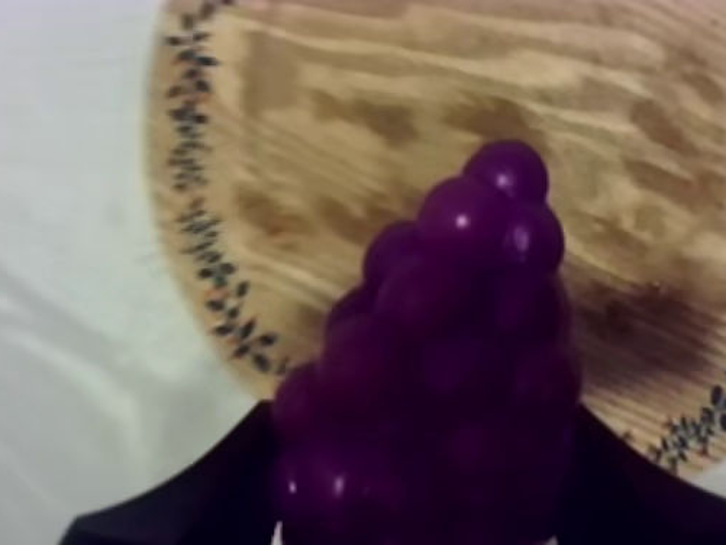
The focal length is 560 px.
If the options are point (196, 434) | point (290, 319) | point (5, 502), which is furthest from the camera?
point (5, 502)

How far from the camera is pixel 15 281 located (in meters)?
0.315

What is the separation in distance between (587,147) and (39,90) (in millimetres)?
301

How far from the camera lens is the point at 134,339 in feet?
0.939

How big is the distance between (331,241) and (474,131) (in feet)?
0.247

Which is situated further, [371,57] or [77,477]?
[77,477]

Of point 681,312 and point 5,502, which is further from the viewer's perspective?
point 5,502

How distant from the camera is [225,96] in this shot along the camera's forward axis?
24.2 cm

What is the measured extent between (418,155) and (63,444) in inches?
11.70

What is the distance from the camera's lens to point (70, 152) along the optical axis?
282mm

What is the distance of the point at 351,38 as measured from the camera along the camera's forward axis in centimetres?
22.0

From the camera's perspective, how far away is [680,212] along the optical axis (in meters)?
0.191

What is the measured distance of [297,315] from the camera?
0.247m

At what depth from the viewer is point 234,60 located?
9.36 inches

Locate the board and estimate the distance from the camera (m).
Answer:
[393, 115], 0.221 m

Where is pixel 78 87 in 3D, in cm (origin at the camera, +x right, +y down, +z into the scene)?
(-16.1, -10.3, 27.4)

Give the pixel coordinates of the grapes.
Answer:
(451,363)

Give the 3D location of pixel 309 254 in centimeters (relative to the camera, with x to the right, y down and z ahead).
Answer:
(-2.3, -0.8, 24.1)

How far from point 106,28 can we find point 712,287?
32.0cm
